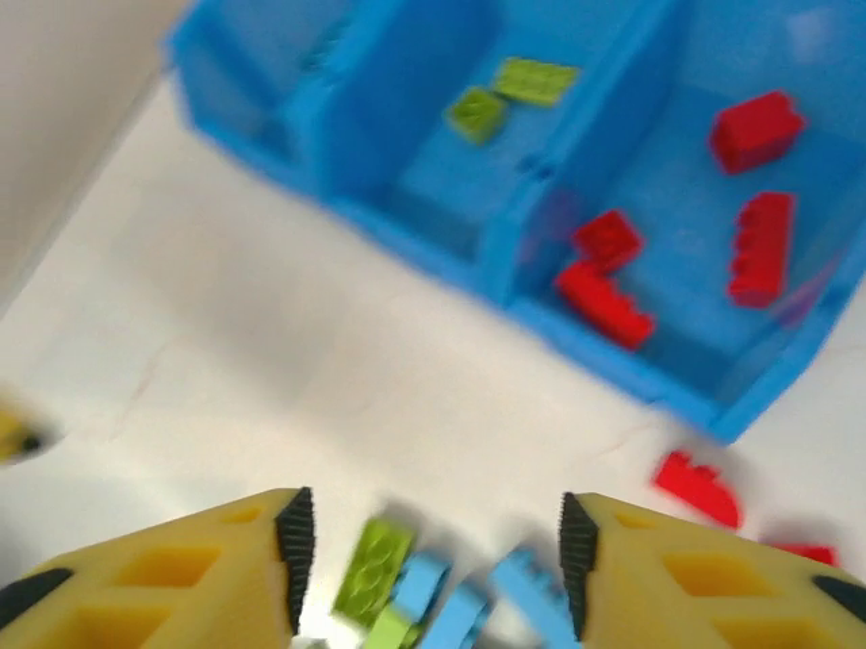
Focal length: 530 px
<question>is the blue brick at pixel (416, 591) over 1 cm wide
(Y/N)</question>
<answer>Y</answer>
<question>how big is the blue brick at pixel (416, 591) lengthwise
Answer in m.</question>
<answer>Probably 0.038 m.</answer>
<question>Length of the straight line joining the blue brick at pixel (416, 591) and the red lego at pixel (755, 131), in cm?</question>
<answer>Approximately 35.3 cm.</answer>
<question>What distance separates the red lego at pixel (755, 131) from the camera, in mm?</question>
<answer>It's 332 mm away.</answer>
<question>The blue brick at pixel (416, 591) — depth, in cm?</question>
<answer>It's about 31.5 cm away.</answer>
